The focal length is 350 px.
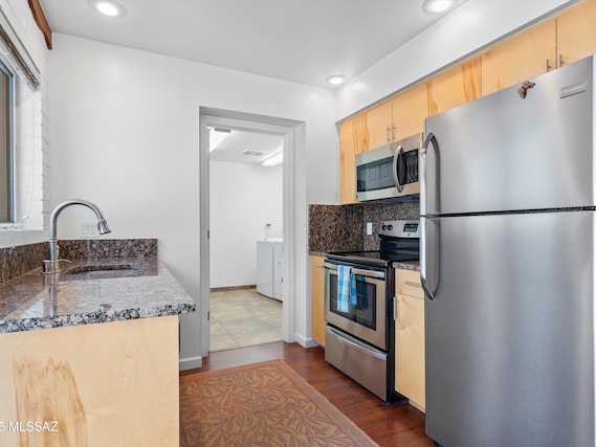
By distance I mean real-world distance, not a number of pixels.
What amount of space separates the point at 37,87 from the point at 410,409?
3086 mm

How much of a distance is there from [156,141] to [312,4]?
152 centimetres

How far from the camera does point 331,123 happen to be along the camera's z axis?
344 centimetres

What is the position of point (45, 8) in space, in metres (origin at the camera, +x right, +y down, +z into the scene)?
(-1.56, -1.32, 2.18)

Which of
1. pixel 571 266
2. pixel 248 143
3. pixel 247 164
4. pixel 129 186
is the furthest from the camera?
pixel 247 164

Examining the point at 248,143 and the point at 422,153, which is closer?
the point at 422,153

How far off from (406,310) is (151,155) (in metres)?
2.18

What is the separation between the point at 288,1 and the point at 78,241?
6.99 feet

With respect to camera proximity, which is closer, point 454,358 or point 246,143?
point 454,358

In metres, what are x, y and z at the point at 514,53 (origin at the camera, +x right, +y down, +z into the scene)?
(1.14, -0.89, 1.83)

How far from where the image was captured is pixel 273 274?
541cm

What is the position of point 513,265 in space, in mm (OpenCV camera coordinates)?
(849, 165, 1374)

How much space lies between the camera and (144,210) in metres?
2.72

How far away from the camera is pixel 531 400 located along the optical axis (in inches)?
51.8

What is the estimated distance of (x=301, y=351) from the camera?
322 centimetres

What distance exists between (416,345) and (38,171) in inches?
102

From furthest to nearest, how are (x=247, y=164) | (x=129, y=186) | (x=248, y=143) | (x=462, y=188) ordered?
1. (x=247, y=164)
2. (x=248, y=143)
3. (x=129, y=186)
4. (x=462, y=188)

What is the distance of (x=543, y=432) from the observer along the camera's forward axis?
50.1 inches

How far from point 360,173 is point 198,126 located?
1420mm

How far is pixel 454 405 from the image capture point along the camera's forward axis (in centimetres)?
164

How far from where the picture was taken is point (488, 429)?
1469 mm

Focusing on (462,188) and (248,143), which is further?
(248,143)

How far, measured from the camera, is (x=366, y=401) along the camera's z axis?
7.50 ft
